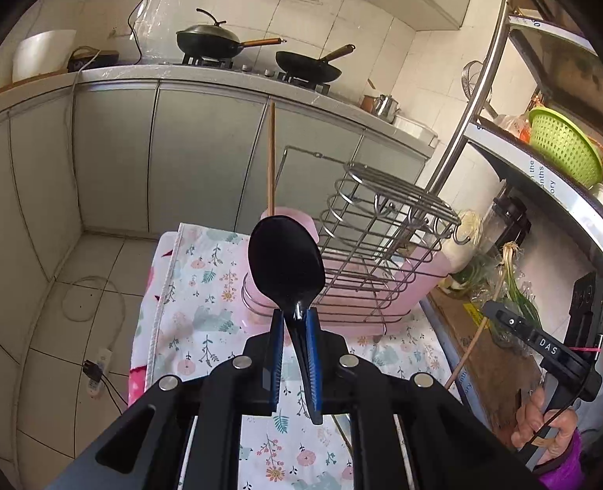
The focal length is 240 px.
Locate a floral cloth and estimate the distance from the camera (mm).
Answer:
[204, 288], 333 mm

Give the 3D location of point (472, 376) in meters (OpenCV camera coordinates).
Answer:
(0.337, 0.252, 0.330)

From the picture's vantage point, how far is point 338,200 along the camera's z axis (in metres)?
1.049

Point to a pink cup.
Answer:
(298, 217)

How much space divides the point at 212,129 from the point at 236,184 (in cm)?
24.5

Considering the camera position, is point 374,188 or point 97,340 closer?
point 374,188

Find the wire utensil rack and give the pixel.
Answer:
(380, 241)

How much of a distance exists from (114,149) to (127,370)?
780mm

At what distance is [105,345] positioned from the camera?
1.788 ft

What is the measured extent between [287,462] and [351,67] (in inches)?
63.23

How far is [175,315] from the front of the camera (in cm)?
27.3

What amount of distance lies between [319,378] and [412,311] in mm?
444

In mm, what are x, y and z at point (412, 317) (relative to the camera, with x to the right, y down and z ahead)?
(226, 143, 434)

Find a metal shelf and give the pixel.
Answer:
[533, 158]

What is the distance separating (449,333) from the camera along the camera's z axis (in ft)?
1.366

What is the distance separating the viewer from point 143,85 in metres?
0.545

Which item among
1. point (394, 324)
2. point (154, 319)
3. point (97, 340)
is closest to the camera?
point (154, 319)

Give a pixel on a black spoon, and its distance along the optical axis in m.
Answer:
(285, 260), 0.121 m

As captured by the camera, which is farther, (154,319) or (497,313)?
(154,319)

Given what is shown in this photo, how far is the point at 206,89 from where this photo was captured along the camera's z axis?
633 mm

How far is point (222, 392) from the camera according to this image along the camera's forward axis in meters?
0.059

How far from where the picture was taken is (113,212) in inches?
31.89

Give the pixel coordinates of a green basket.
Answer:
(564, 147)
